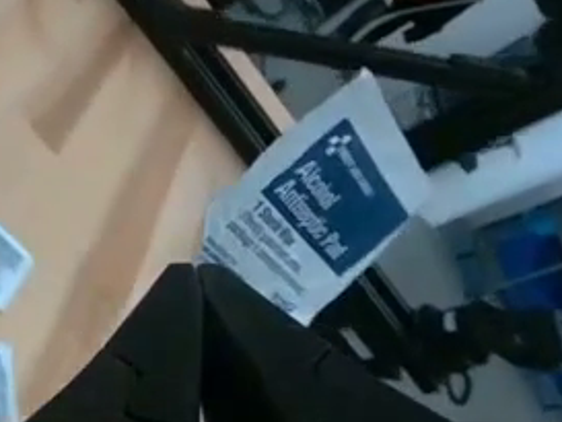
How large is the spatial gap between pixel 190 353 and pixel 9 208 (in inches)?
11.80

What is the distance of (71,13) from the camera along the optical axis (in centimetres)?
48.3

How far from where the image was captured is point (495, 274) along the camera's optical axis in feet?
14.959

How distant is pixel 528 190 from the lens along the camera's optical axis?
4.483m

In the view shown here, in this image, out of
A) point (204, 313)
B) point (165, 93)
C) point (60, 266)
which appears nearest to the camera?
point (204, 313)

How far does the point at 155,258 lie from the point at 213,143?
18.4cm

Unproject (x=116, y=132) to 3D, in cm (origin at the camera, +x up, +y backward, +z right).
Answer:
(5.6, -46.6, -11.8)

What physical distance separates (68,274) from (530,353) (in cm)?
52.4

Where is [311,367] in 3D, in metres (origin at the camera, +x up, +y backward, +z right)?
(-0.016, -0.073, 0.003)

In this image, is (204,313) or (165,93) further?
(165,93)

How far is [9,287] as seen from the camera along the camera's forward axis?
1.045ft

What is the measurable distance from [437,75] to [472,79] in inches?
1.06

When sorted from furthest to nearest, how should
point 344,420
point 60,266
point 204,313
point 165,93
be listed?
point 165,93 → point 60,266 → point 204,313 → point 344,420

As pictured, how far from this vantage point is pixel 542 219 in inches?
181.43

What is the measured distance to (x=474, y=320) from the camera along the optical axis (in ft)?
2.493

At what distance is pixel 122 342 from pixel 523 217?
4.855 m

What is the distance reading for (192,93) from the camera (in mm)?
604

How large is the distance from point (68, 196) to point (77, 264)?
0.149 ft

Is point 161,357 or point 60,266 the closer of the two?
point 161,357

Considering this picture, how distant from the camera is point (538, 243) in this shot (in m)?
4.540

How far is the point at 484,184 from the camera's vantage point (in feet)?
14.524

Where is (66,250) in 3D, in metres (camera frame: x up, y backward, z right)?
(-0.023, -0.369, -0.122)
